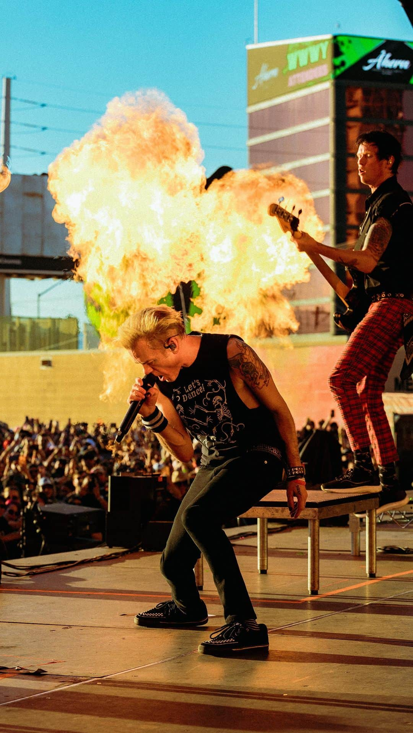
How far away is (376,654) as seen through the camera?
14.9 feet

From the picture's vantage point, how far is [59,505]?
11.5 m

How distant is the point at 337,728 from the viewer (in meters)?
3.36

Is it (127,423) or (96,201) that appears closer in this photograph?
(127,423)

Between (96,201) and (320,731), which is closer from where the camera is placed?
(320,731)

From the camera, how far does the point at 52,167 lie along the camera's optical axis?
9883mm

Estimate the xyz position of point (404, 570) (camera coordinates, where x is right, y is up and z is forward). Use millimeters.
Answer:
(1631, -1681, 7547)

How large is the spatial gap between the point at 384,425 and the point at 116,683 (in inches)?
101

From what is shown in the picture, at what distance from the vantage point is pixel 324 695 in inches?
150

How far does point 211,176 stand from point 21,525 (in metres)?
4.97

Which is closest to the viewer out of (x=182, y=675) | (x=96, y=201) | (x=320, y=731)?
(x=320, y=731)

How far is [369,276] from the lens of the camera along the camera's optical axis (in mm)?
5543

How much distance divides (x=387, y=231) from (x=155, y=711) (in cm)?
301

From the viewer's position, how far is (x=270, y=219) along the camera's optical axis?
1031 centimetres

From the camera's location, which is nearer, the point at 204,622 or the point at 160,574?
the point at 204,622

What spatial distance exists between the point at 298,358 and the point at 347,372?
2865cm

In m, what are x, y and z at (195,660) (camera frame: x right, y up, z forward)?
(-0.05, -1.43, 4.46)

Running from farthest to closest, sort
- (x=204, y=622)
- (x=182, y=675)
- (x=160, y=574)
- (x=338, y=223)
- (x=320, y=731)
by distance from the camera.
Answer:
(x=338, y=223) → (x=160, y=574) → (x=204, y=622) → (x=182, y=675) → (x=320, y=731)

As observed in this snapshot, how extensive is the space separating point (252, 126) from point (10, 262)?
1602 centimetres

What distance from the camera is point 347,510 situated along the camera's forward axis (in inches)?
260

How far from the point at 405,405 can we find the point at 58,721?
19.8 m

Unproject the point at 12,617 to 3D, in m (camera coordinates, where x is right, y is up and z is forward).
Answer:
(-1.20, -1.55, 5.66)

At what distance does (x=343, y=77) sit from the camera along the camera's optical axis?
140 ft
